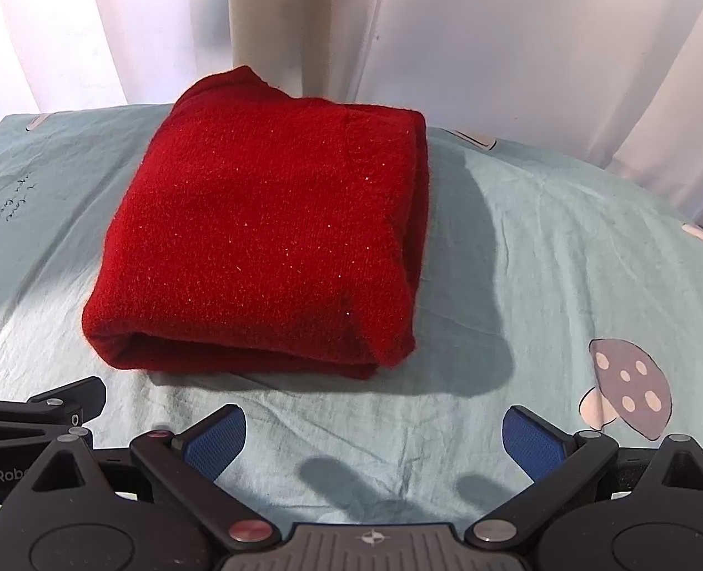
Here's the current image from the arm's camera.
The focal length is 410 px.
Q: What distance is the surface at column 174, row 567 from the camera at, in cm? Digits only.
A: 4.4
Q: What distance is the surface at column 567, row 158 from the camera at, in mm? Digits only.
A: 440
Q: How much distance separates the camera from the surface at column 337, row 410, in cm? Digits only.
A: 25.9
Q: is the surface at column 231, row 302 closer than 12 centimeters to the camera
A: No
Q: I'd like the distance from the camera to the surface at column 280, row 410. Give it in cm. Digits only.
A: 25.8
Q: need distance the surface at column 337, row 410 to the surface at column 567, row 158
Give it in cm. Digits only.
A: 40.1
